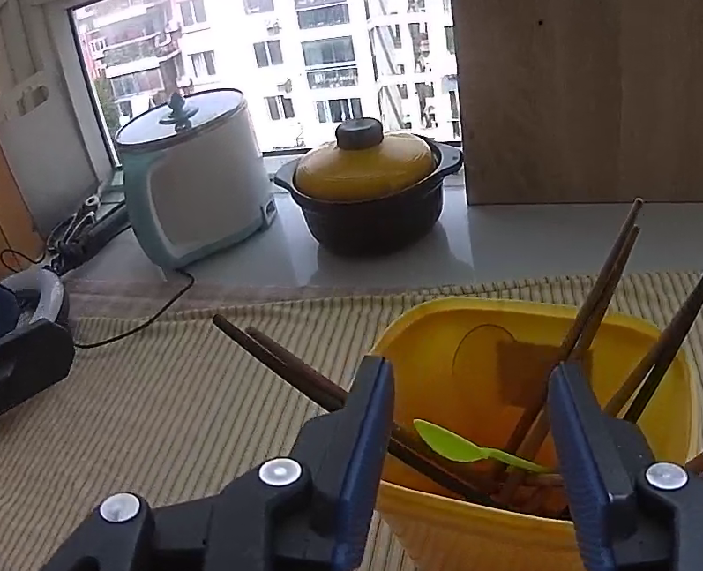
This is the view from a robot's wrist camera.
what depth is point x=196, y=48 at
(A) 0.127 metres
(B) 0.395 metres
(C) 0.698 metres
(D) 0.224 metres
(C)
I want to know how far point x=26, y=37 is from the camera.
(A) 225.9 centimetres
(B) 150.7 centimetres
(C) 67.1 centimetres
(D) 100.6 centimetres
(C)
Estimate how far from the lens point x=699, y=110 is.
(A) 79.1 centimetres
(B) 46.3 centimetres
(B)
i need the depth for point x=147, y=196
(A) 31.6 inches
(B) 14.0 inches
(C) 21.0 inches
(C)
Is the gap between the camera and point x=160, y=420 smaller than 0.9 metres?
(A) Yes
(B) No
(A)
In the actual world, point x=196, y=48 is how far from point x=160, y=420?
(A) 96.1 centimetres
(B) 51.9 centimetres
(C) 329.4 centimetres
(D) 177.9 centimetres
(B)
